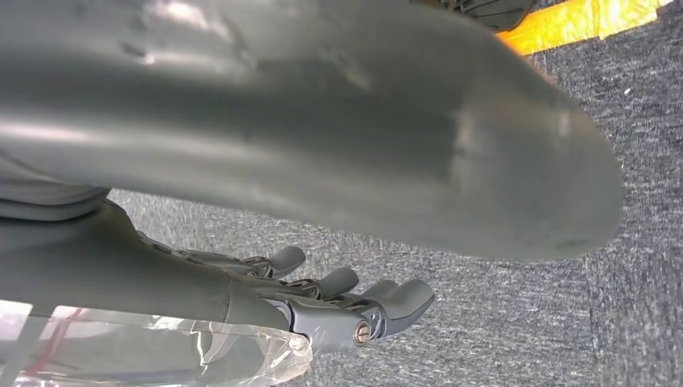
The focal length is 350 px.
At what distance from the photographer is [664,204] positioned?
53.4 centimetres

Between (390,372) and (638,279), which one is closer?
(638,279)

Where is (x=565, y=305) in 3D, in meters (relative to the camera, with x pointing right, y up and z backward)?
(0.408, -0.194, -0.621)

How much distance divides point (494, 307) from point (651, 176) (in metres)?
0.348

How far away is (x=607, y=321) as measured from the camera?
585 mm

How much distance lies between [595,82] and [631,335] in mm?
425

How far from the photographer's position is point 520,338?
670mm

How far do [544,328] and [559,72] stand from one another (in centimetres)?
46.8

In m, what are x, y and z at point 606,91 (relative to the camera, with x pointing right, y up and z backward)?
(0.441, 0.177, -0.569)

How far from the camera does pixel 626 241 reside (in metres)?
0.564

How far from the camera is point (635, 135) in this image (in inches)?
21.60

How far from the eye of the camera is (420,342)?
79.9 centimetres

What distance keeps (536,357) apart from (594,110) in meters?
0.462

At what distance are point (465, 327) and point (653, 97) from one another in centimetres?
52.3

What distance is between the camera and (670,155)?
52.6 centimetres

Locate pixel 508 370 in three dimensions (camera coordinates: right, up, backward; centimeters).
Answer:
(33.6, -34.4, -68.7)

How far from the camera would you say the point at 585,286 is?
23.66 inches

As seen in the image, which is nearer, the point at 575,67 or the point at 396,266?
the point at 575,67

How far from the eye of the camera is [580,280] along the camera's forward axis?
606mm

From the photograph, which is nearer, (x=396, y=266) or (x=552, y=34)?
(x=552, y=34)

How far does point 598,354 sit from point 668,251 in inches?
8.14
